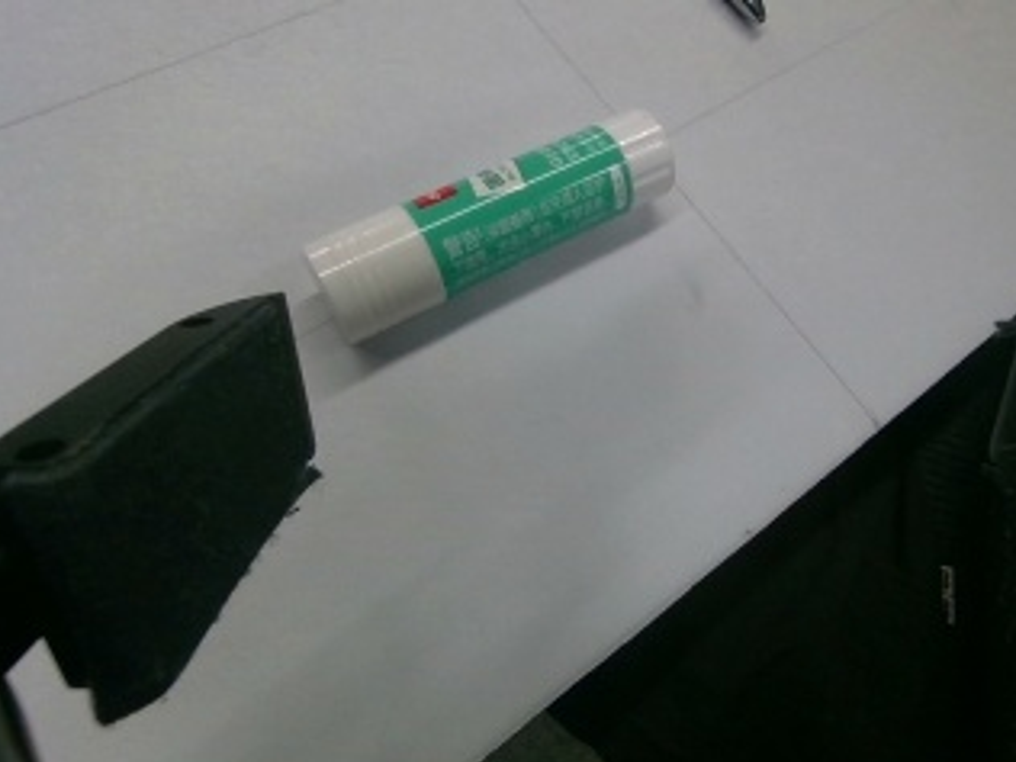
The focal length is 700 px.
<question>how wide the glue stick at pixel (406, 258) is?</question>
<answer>23 millimeters</answer>
